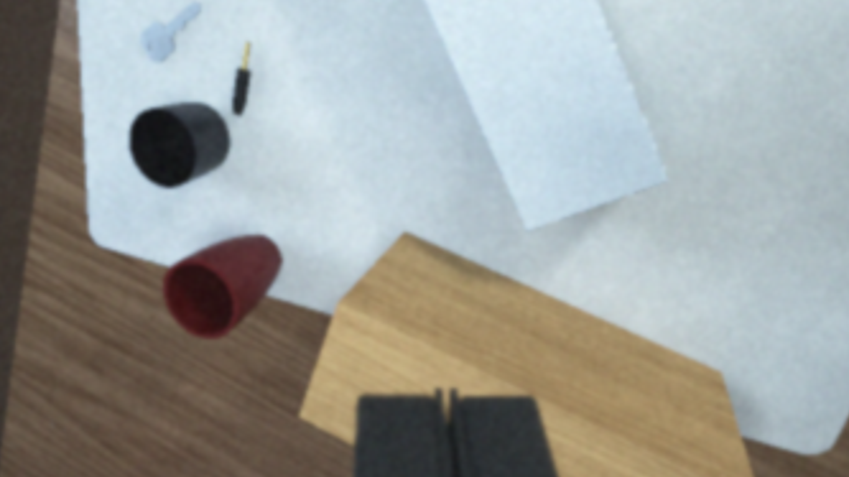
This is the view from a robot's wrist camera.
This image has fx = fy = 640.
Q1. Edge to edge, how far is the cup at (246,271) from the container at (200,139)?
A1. 4 cm

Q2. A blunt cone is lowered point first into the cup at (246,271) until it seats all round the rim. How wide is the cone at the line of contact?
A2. 5 cm

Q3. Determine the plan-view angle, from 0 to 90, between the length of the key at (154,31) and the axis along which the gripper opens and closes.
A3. 33 degrees

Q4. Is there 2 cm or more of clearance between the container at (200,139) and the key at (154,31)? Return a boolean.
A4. true

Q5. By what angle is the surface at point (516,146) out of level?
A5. 0 degrees

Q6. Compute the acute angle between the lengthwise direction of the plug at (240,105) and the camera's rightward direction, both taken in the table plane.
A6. 74 degrees

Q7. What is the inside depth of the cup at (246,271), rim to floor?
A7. 7 cm

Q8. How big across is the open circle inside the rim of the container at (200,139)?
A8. 5 cm

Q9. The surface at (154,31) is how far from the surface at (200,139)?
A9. 9 cm

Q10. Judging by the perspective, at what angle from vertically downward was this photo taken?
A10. 24 degrees

